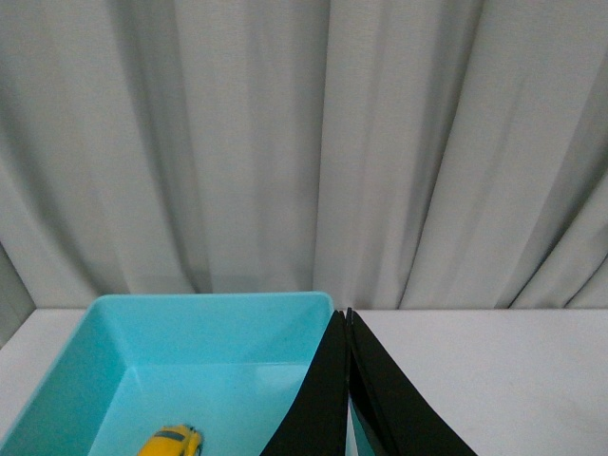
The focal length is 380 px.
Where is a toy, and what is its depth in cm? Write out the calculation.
Pixel: (174, 441)
Endpoints: (148, 440), (201, 440)
Apparent size = 201 - 148 = 53 px
Real size ≈ 4.6 cm
Depth = focal length × real size / apparent size = 380 × 4.6 / 53 = 33.0 cm
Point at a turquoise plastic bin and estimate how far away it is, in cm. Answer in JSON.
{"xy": [214, 363], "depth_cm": 43.5}
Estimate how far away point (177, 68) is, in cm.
34.0
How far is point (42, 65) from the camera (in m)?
0.329
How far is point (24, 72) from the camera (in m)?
0.334
